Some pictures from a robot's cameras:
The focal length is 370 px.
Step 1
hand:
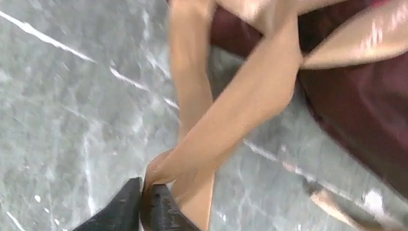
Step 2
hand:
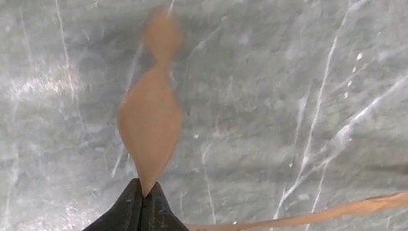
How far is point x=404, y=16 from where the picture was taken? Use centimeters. 30.3 centimeters
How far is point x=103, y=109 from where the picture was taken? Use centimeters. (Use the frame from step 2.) 24.9 centimeters
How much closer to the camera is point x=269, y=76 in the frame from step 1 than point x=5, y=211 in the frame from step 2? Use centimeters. 6.8 centimeters
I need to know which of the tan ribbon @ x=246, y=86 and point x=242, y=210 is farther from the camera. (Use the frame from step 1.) point x=242, y=210
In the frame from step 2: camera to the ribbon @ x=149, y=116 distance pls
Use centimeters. 25.9 centimeters
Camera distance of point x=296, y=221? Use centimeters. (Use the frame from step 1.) 24.2 centimeters
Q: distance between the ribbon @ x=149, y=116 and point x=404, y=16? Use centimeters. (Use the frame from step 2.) 20.7 centimeters
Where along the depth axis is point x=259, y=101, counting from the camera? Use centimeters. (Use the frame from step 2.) 27.9 centimeters
